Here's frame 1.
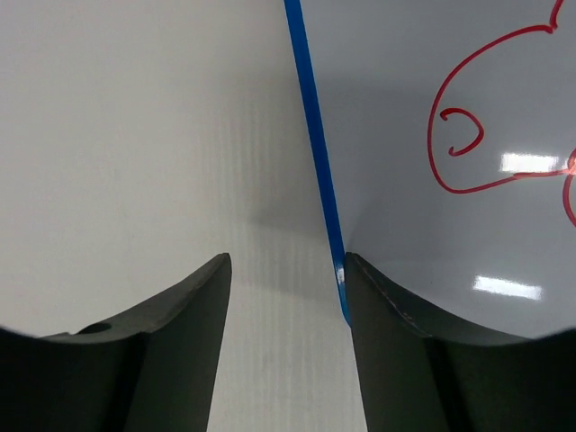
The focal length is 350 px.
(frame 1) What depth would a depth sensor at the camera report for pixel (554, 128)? 11.5 cm.
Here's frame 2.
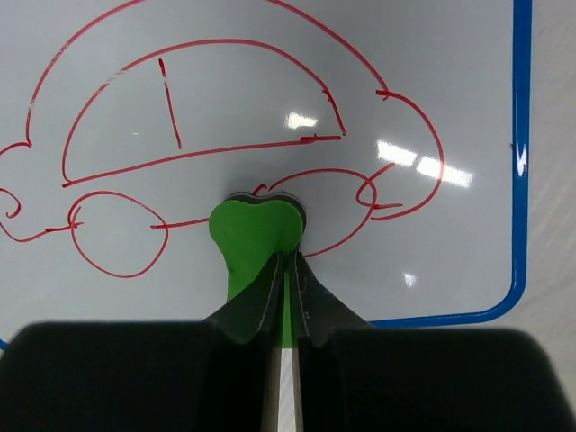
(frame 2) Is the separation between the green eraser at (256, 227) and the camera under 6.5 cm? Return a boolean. False
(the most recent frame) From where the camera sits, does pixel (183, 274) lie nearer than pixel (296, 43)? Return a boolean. False
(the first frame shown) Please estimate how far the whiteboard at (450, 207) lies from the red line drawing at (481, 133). 2.9 cm.
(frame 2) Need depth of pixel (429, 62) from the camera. 13.8 cm.
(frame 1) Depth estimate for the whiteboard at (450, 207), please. 13.6 cm.
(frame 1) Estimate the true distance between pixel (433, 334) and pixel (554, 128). 9.3 cm.
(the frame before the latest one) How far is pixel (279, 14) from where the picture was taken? 13.7 cm.
